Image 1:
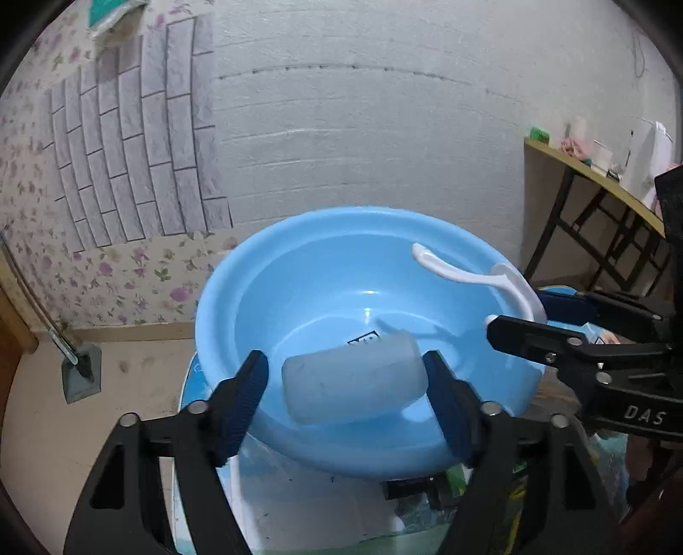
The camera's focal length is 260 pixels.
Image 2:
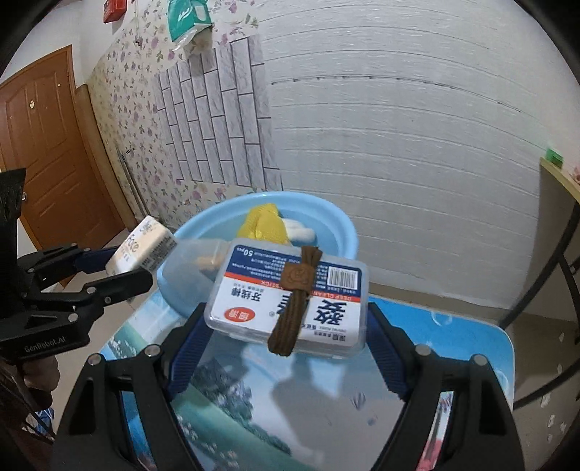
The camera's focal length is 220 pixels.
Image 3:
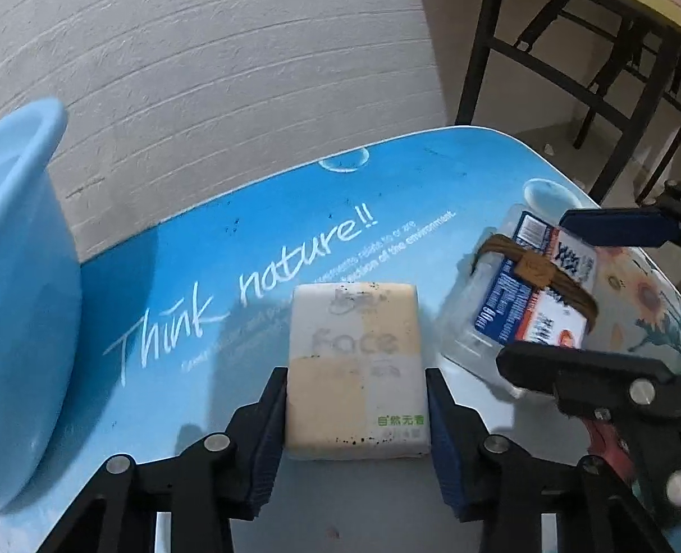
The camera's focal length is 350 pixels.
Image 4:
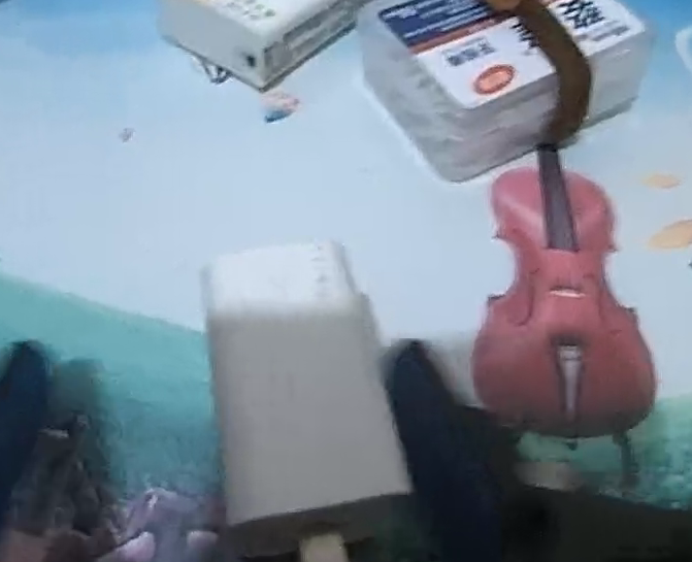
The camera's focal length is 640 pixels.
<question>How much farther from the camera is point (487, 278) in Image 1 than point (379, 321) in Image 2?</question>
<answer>5.1 cm</answer>
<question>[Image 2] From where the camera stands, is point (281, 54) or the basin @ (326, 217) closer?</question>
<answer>The basin @ (326, 217)</answer>
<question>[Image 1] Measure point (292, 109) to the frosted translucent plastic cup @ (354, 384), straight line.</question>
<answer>58.1 cm</answer>
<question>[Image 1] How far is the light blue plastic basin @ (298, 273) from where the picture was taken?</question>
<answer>25.4 cm</answer>
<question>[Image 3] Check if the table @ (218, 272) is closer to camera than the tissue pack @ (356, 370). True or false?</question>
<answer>False</answer>
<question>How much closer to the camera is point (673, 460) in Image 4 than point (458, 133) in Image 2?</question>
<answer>27.6 cm</answer>
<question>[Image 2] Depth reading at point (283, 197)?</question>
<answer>34.3 cm</answer>
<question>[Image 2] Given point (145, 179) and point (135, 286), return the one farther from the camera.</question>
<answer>Point (145, 179)</answer>
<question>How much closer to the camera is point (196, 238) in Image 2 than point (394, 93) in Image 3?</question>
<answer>39.4 cm</answer>
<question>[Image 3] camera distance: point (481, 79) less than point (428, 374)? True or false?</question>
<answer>False</answer>
